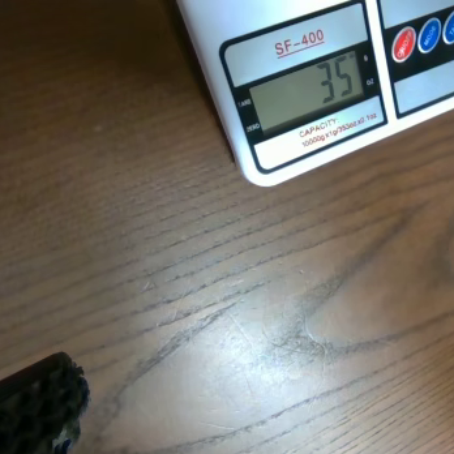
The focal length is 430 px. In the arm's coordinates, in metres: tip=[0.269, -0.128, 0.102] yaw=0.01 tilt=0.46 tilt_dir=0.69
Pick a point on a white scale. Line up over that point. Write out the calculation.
White scale: pixel (332, 72)
Going straight down, the gripper lands at: (197, 266)
Error right in the picture ≈ 0.056 m
Error up in the picture ≈ 0.087 m
Picture right, in the arm's axes = (cos(yaw), sin(yaw)) = (cos(0.01), sin(0.01)) = (1.000, 0.010)
Picture up, in the arm's axes = (-sin(yaw), cos(yaw)) = (-0.010, 1.000)
Move = error right · picture right + error up · picture up = 0.056 · (1.000, 0.010) + 0.087 · (-0.010, 1.000) = (0.055, 0.088) m
New position = tip + move = (0.269, -0.128) + (0.055, 0.088) = (0.324, -0.040) m
Length of the move = √(0.055² + 0.088²) = 0.104 m
Lined up before the move (within 0.02 m)? 0.104 ≥ 0.02, so no
